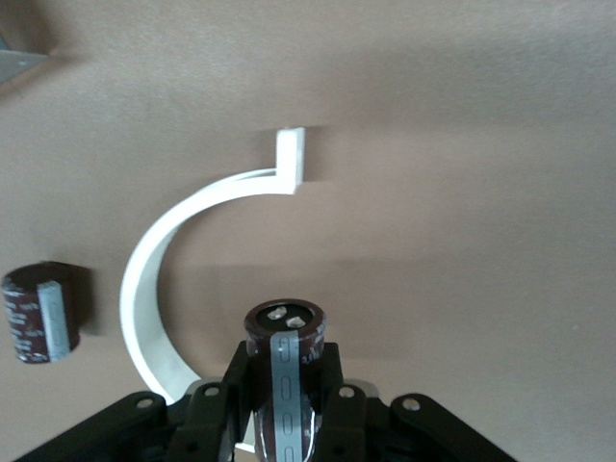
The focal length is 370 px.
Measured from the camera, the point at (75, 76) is 16.5 cm away.
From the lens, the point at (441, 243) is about 18.3 cm away.
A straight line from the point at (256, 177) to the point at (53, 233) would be 12.6 cm long.
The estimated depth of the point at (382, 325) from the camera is 20.4 cm.
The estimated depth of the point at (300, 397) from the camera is 13.5 cm.
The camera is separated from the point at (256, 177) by 15.3 cm.
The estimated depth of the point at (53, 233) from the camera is 19.8 cm.
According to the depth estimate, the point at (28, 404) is 25.0 cm from the camera.
